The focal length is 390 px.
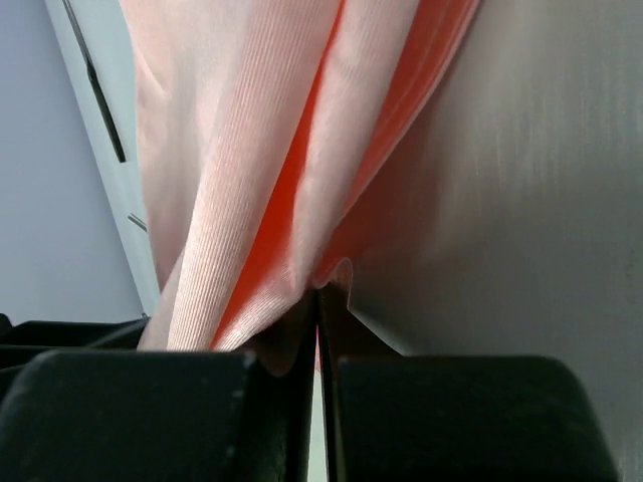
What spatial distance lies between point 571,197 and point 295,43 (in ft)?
0.210

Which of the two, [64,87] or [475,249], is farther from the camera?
[64,87]

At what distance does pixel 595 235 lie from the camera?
0.229 ft

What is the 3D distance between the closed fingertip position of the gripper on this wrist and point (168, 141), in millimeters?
122

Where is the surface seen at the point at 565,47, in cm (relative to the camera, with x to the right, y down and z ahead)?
(4.1, -3.2, 6.5)

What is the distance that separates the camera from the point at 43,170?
674 millimetres

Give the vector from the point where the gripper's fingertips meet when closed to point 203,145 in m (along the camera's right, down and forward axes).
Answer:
(-0.052, -0.061, 0.029)

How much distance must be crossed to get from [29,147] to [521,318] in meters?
0.808

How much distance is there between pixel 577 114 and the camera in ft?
0.219

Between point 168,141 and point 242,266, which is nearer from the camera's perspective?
point 242,266

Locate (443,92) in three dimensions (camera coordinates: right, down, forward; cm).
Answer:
(2.6, -3.2, 8.5)

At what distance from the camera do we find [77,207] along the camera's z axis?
70.9 cm

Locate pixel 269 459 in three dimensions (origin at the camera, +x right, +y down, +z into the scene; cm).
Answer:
(-0.7, 2.9, 5.1)

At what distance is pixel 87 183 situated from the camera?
0.715m

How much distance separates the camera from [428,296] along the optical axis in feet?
0.356

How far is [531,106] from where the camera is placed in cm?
7.2

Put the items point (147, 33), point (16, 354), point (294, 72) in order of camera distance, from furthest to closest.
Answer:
1. point (147, 33)
2. point (16, 354)
3. point (294, 72)

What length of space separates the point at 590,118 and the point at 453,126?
0.027 m

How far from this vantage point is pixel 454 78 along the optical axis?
0.082 m

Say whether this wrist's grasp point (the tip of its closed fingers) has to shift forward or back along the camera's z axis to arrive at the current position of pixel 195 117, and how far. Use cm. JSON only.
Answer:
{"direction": "forward", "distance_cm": 3.2}

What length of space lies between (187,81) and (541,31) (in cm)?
15.4

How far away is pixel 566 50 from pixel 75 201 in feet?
2.647

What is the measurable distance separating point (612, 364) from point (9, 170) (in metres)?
0.825

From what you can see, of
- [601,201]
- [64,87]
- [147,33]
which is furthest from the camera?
[64,87]

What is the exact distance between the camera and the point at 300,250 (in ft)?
0.344

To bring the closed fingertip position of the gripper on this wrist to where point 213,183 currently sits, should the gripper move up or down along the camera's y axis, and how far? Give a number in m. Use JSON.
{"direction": "up", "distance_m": 0.032}
